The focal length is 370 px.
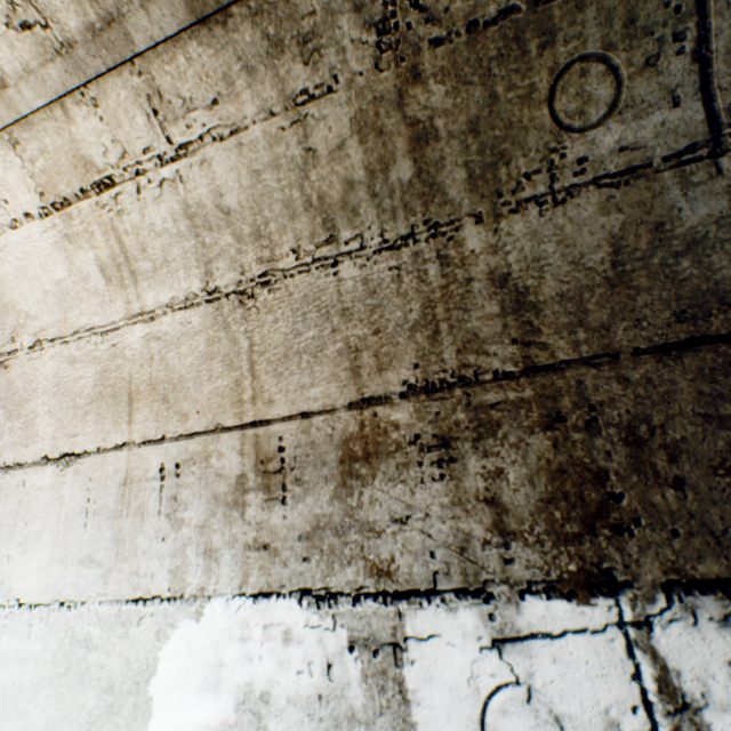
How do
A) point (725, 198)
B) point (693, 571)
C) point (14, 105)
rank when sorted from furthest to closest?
point (14, 105), point (725, 198), point (693, 571)

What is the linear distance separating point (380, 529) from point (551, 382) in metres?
0.40

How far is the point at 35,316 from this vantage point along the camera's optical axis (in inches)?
40.8

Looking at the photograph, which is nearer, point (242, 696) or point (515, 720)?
point (515, 720)

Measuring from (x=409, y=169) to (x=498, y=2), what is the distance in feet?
0.96

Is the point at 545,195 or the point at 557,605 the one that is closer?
the point at 557,605

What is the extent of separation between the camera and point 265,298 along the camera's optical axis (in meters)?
0.84

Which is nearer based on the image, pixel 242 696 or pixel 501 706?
pixel 501 706

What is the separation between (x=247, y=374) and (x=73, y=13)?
770mm

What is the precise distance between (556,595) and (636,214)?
65cm

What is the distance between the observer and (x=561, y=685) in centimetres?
52

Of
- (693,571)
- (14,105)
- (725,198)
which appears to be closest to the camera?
(693,571)

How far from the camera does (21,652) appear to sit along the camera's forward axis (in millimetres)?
825

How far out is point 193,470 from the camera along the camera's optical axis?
2.73 feet

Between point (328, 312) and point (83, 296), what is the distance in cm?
71

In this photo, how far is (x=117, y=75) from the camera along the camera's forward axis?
30.0 inches

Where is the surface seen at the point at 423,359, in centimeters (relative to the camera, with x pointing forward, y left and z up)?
(72, -11, 1)

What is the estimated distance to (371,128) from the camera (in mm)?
731

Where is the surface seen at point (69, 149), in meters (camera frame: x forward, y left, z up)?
(0.85, 0.69, 0.50)

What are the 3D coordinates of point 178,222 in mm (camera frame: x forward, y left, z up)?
(872, 445, 342)

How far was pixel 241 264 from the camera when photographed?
86 cm

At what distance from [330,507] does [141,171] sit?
872 millimetres

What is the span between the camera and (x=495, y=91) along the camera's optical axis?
2.21ft
